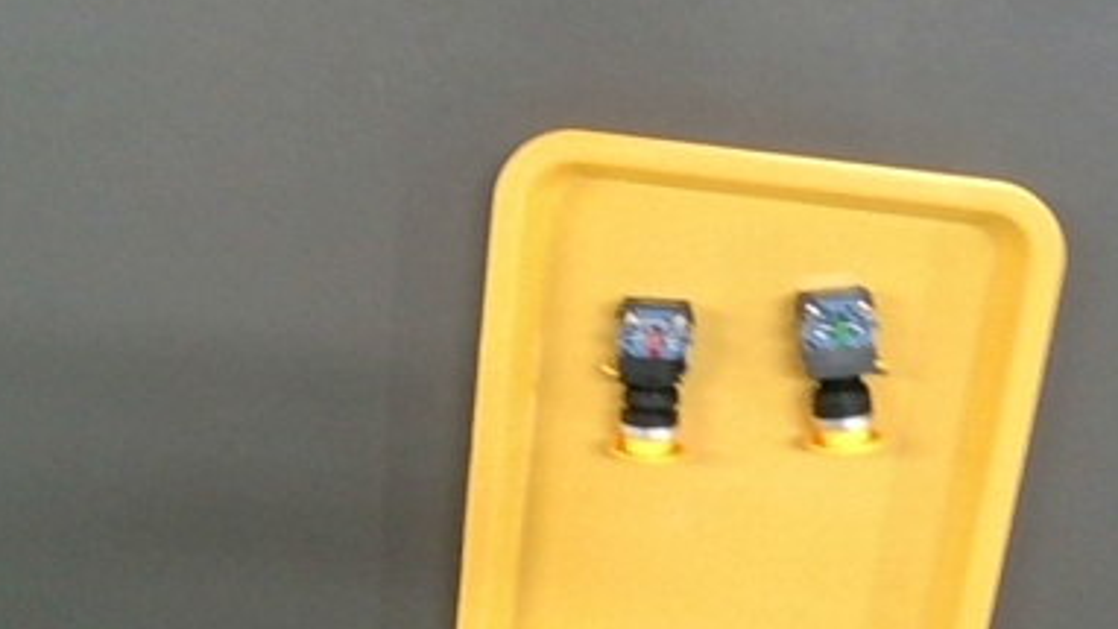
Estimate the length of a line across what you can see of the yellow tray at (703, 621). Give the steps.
True size ≈ 26.6 cm
Edge pixels: (476, 439), (1010, 506)
Size in the image = sqrt((1010 - 476)^2 + (506 - 439)^2) = 538 px
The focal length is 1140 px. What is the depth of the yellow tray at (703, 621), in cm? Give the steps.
Depth = focal length * true size / size in the image = 1140 * 26.6 / 538 = 56.4 cm
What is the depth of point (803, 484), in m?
0.581
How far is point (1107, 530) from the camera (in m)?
0.579
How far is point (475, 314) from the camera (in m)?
0.573
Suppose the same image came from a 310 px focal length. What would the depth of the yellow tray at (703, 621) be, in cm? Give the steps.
Depth = focal length * true size / size in the image = 310 * 26.6 / 538 = 15.3 cm
